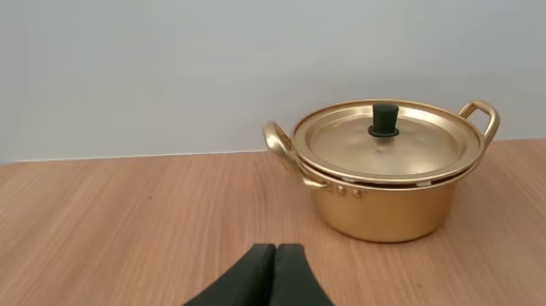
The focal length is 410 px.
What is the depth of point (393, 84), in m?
0.481
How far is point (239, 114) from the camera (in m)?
0.482
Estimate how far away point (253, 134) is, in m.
0.496
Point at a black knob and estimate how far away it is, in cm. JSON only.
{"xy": [386, 112], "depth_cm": 35.3}
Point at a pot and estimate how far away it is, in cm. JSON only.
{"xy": [381, 164], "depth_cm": 32.6}
